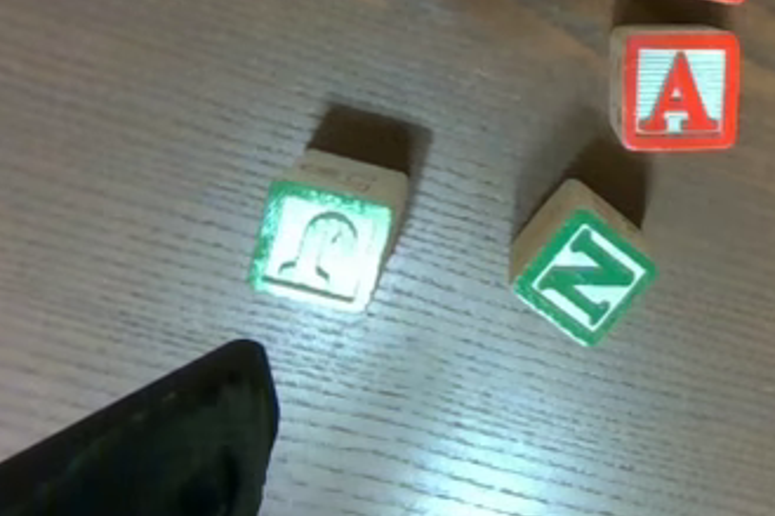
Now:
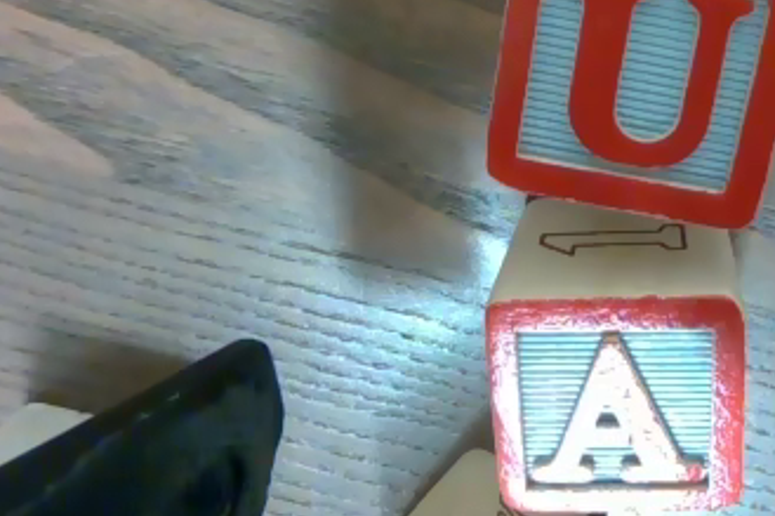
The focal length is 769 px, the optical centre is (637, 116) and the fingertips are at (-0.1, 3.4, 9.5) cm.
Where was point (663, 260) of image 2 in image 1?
[698, 25]
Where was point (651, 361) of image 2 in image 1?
[696, 67]
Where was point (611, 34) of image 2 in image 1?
out of view
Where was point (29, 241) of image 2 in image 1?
[328, 47]
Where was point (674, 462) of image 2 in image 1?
[704, 122]
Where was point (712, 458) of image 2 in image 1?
[720, 120]
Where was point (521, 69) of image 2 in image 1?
out of view
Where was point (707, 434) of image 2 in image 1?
[719, 107]
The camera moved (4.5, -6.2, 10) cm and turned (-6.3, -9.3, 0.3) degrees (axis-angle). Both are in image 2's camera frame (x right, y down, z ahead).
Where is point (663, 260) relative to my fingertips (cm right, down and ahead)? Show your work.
Same point in image 1: (698, 25)
Lens distortion: small
Corrected for the turn = (698, 25) rotated by (6.3, 9.3, -0.3) degrees = (828, -67)
Shift in y = -67 − 260 = -327 px
Pixels from centre = -67 − 116 = -183 px
Depth = (focal length × move down − pixels from centre × move ahead) ÷ shift = (769 × (-6.2) − (-183) × 10) ÷ (-327) = (-4767.8 − (-1830)) ÷ (-327) = -2937.8 ÷ (-327) = 9.0 cm
Right of the camera = (x − centre x) × depth ÷ focal length = (663 − 637) × 9.0 ÷ 769 = 0.3 cm
Down from the camera = (y − centre y) × depth ÷ focal length = (260 − 116) × 9.0 ÷ 769 = 1.7 cm
From the fingertips = (right, down, depth) − fingertips = (0.3, 1.7, 9.0) − (-0.1, 3.4, 9.5) = (0.4, -1.7, -0.5) cm
Between the fingers? maybe
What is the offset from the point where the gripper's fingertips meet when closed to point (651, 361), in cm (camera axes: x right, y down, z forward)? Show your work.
Same point in image 1: (696, 67)
Lens distortion: small
Corrected for the turn = (696, 67) rotated by (6.3, 9.3, -0.3) degrees = (826, -22)
Shift in y = -22 − 361 = -383 px
Pixels from centre = -22 − 116 = -138 px
Depth = (focal length × move down − pixels from centre × move ahead) ÷ shift = (769 × (-6.2) − (-138) × 10) ÷ (-383) = (-4767.8 − (-1380)) ÷ (-383) = -3387.8 ÷ (-383) = 8.8 cm
Right of the camera = (x − centre x) × depth ÷ focal length = (651 − 637) × 8.8 ÷ 769 = 0.2 cm
Down from the camera = (y − centre y) × depth ÷ focal length = (361 − 116) × 8.8 ÷ 769 = 2.8 cm
From the fingertips = (right, down, depth) − fingertips = (0.2, 2.8, 8.8) − (-0.1, 3.4, 9.5) = (0.3, -0.6, -0.7) cm
Between the fingers? yes
